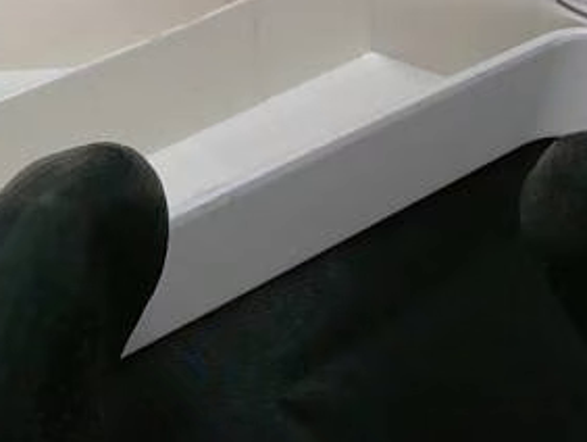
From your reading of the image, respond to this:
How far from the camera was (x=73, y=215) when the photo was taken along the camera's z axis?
78 millimetres

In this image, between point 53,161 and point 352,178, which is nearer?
point 53,161

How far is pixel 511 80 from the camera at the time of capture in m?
0.17

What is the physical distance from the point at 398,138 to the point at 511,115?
3.2 centimetres

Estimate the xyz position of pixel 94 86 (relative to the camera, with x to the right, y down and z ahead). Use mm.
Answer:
(-41, -28, 173)

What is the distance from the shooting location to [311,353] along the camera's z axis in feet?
0.53

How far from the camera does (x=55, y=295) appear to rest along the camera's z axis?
7.0 centimetres

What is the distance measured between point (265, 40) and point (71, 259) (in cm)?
12.6

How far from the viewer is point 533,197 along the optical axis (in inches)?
3.92

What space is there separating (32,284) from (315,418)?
92 mm

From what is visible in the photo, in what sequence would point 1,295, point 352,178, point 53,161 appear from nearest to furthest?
point 1,295 < point 53,161 < point 352,178

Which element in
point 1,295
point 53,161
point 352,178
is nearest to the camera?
point 1,295

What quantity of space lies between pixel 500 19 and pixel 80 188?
0.12 metres

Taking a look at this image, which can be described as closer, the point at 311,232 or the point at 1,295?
the point at 1,295

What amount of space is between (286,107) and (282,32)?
0.02 meters

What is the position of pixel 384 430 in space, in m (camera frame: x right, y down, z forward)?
(0.015, 0.035, 0.149)

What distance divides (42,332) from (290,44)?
0.460 ft

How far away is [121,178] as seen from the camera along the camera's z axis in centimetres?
8.9

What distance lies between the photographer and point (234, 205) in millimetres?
146

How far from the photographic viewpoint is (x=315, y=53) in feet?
0.66

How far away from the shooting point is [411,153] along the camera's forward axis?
0.17 m

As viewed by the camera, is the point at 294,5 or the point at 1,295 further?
the point at 294,5

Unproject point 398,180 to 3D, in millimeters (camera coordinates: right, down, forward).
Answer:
(20, -8, 170)
